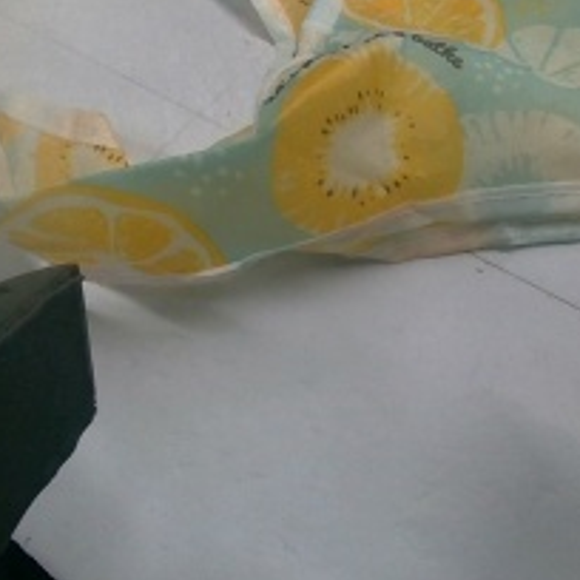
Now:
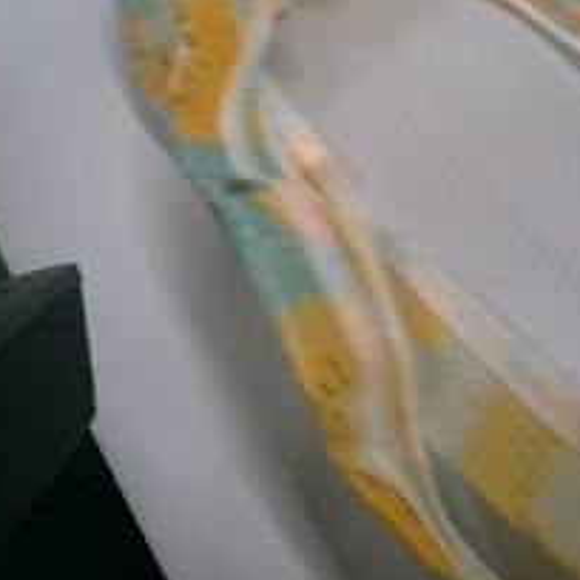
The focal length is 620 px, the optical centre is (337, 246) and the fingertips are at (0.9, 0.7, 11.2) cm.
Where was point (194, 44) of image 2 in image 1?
out of view
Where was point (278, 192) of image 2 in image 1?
out of view
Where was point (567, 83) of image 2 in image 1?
out of view
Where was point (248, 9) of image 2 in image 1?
out of view
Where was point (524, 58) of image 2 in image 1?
out of view
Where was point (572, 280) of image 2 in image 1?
[157, 93]
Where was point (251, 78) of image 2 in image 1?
out of view
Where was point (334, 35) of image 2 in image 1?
out of view
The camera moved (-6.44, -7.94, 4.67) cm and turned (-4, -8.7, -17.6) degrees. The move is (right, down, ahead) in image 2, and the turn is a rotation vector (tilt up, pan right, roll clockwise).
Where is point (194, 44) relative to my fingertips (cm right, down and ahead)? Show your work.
In image 1: out of view, so can't triangulate
Estimated depth ≈ 13.8 cm
Right of the camera = (x − centre x) × depth ÷ focal length = (194 − 337) × 13.8 ÷ 620 = -3.2 cm
Down from the camera = (y − centre y) × depth ÷ focal length = (44 − 246) × 13.8 ÷ 620 = -4.5 cm
From the fingertips = (right, down, depth) − fingertips = (-3.2, -4.5, 13.8) − (0.9, 0.7, 11.2) = (-4.1, -5.2, 2.6) cm
Would closing now pinch that exact spot? no
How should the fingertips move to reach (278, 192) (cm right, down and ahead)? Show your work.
In image 1: out of view, so can't triangulate
Estimated depth ≈ 11.4 cm
Right of the camera = (x − centre x) × depth ÷ focal length = (278 − 337) × 11.4 ÷ 620 = -1.1 cm
Down from the camera = (y − centre y) × depth ÷ focal length = (192 − 246) × 11.4 ÷ 620 = -1.0 cm
From the fingertips = (right, down, depth) − fingertips = (-1.1, -1.0, 11.4) − (0.9, 0.7, 11.2) = (-2.0, -1.7, 0.2) cm
Would closing now pinch that exact spot? maybe
